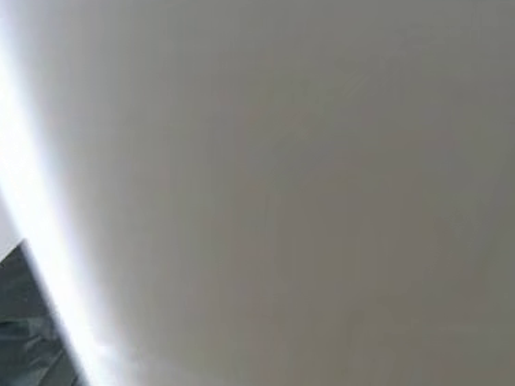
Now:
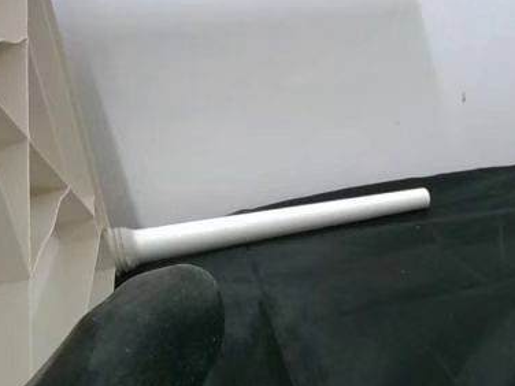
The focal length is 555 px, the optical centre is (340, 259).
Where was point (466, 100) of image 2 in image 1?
out of view
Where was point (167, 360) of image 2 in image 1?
on the gripper
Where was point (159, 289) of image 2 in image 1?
on the gripper
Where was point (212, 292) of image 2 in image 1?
on the gripper
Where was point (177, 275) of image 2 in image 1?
on the gripper
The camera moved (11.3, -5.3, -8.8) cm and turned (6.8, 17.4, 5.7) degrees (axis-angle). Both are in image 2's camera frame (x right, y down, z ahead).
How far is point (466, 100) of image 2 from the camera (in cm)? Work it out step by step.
In image 1: out of view, so can't triangulate
Depth by eye ≈ 78.3 cm
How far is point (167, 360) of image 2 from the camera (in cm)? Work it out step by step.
In image 1: it moves with the camera, so can't triangulate
Depth by eye ≈ 7.3 cm
